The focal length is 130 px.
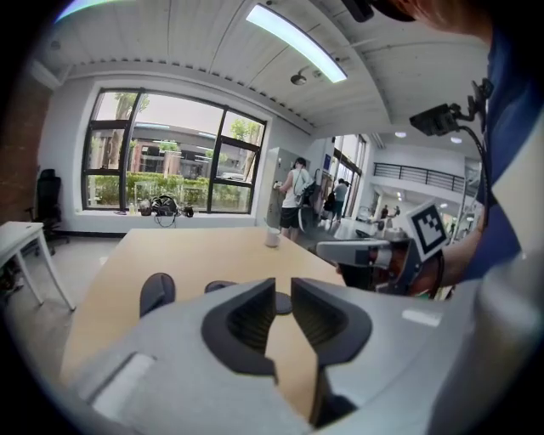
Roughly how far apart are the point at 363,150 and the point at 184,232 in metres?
6.611

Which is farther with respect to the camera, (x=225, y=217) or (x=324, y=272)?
(x=225, y=217)

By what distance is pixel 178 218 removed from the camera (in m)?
1.853

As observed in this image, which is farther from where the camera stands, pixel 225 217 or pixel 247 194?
pixel 247 194

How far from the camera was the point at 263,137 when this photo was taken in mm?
2526

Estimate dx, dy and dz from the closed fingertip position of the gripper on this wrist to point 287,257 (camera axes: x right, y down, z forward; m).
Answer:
(0.056, 0.176, 0.541)

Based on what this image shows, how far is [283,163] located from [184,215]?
2000 millimetres

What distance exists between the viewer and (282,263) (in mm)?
587

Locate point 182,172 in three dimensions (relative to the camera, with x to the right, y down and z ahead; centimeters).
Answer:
(-168.5, -75.5, 194.9)

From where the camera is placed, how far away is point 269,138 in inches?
93.12

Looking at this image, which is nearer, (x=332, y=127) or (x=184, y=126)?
(x=184, y=126)

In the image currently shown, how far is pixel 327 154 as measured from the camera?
345.4 centimetres

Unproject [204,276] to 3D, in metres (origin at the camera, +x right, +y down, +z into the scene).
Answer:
(-0.254, 0.222, 0.395)

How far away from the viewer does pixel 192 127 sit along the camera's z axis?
178.8cm

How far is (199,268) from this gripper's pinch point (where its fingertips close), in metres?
0.467

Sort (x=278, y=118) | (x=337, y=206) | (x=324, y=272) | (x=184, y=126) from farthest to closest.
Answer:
1. (x=337, y=206)
2. (x=278, y=118)
3. (x=184, y=126)
4. (x=324, y=272)

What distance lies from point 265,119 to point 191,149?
1645 millimetres

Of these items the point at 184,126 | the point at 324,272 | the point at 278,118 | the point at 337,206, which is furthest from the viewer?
the point at 337,206

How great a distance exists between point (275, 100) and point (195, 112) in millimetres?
1554

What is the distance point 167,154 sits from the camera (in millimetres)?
1696

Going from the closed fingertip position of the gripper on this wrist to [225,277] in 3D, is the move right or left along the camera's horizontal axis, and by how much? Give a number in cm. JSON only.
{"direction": "left", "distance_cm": 19.0}

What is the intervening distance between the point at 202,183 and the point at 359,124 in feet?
10.580

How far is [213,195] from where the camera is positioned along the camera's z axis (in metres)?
2.395

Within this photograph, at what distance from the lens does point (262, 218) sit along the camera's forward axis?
2.477m

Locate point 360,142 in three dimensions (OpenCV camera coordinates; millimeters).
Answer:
(3758, -3195, 4569)

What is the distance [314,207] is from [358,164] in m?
3.665

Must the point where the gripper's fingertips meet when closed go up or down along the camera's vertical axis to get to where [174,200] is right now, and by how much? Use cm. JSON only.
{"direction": "up", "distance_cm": 32.0}
